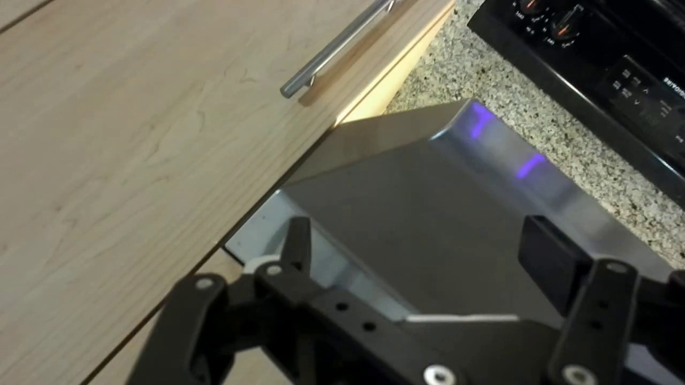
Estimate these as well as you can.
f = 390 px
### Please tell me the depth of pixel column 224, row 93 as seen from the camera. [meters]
0.350 meters

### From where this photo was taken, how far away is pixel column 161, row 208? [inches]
12.5 inches

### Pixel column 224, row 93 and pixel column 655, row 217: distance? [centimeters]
89.8 centimeters

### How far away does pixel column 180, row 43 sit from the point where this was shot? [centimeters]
35.3 centimeters

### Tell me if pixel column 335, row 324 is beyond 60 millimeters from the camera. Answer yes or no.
yes

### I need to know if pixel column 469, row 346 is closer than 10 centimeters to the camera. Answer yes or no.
yes

